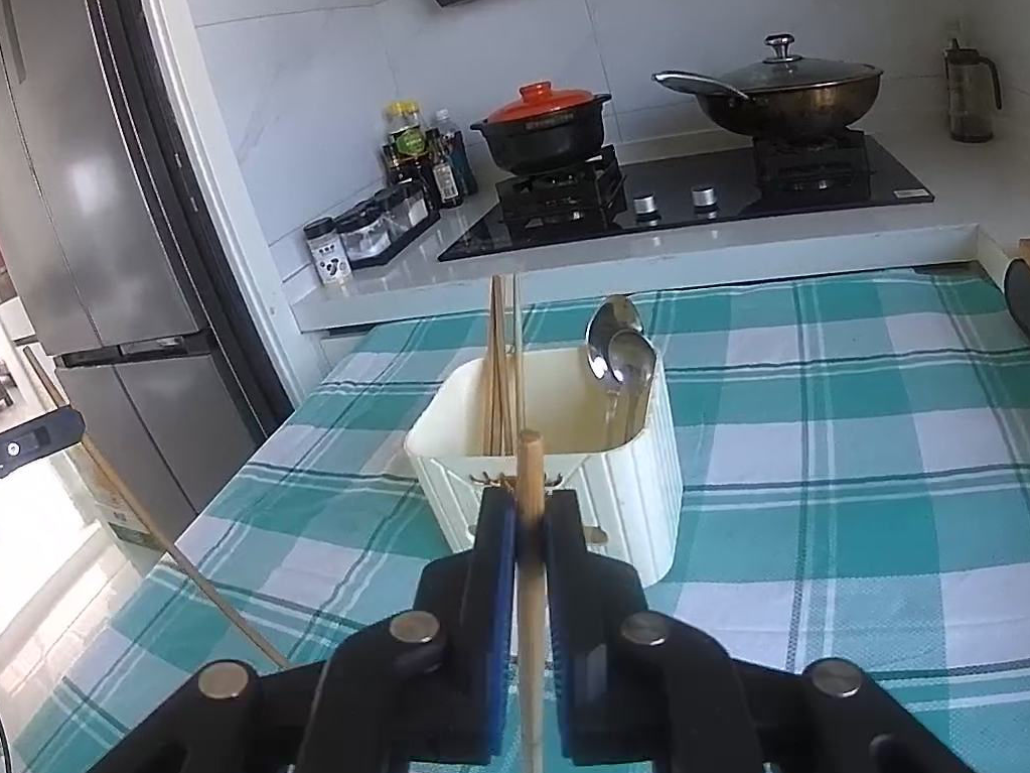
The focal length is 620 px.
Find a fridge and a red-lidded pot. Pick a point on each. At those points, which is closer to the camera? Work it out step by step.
Fridge: pixel (109, 300), depth ≈ 109.4 cm
Red-lidded pot: pixel (556, 127), depth ≈ 97.0 cm
Comparison: 97.0 < 109.4
Answer: red-lidded pot
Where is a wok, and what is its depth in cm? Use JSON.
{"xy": [790, 100], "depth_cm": 77.1}
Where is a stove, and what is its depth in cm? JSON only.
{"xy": [595, 200], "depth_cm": 99.8}
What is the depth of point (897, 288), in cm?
62.8
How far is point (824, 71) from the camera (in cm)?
79.0
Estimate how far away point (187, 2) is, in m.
0.771
